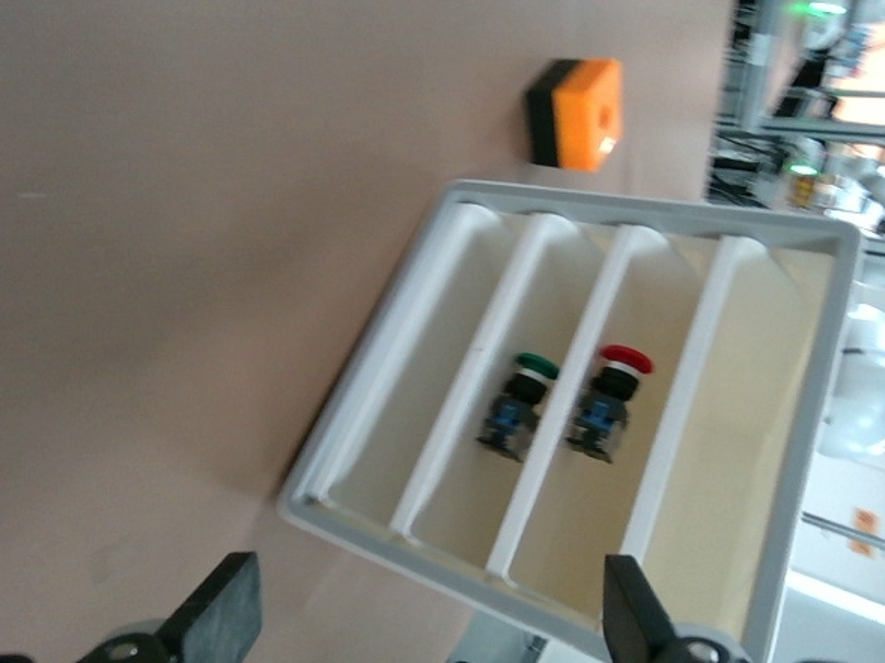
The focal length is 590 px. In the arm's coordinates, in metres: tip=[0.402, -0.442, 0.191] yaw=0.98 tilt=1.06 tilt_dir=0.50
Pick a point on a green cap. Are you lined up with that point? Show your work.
Green cap: pixel (520, 405)
Where the gripper would land if lowered vertically: (63, 399)
Error right in the image ≈ 0.241 m
Error up in the image ≈ -0.101 m
Image right, in the arm's axes = (cos(yaw), sin(yaw)) = (cos(0.98), sin(0.98)) = (0.557, 0.830)
Image up, in the arm's axes = (-sin(yaw), cos(yaw)) = (-0.830, 0.557)
Move = error right × image right + error up × image up = 0.241 × (0.557, 0.830) + (-0.101) × (-0.830, 0.557) = (0.218, 0.144) m
New position = tip + move = (0.402, -0.442) + (0.218, 0.144) = (0.620, -0.298) m
Distance to move = √(0.218² + 0.144²) = 0.261 m
Lined up (within 0.02 m)? 0.261 ≥ 0.02, so no
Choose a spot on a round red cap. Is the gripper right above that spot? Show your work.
Round red cap: pixel (628, 358)
Where the gripper would land if lowered vertically: (63, 399)
Error right in the image ≈ 0.274 m
Error up in the image ≈ -0.058 m (measured in the arm's xy plane; from this camera angle, the point appears above the landing spot)
Image right, in the arm's axes = (cos(yaw), sin(yaw)) = (cos(0.98), sin(0.98)) = (0.557, 0.830)
Image up, in the arm's axes = (-sin(yaw), cos(yaw)) = (-0.830, 0.557)
Move = error right × image right + error up × image up = 0.274 × (0.557, 0.830) + (-0.058) × (-0.830, 0.557) = (0.201, 0.195) m
New position = tip + move = (0.402, -0.442) + (0.201, 0.195) = (0.603, -0.247) m
Distance to move = √(0.201² + 0.195²) = 0.280 m
Lined up (within 0.02 m)? 0.280 ≥ 0.02, so no
